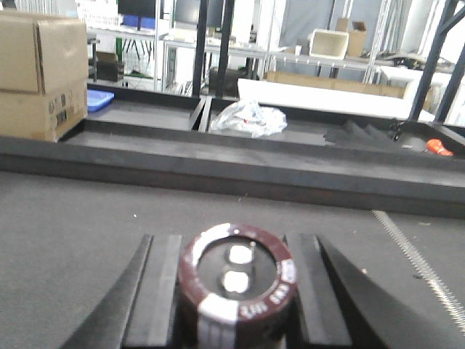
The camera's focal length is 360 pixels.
> To be centred horizontally in the shot, must the cardboard box @ x=42, y=47 move to the right or to the left?
right
> The plastic bag @ x=244, y=116 remains still. In the picture, must the cardboard box @ x=42, y=47 travel down or up to get to it?
down
> When the cylindrical capacitor @ x=237, y=274 is moved to the cardboard box @ x=42, y=47, does it go right or left in the photo?
left
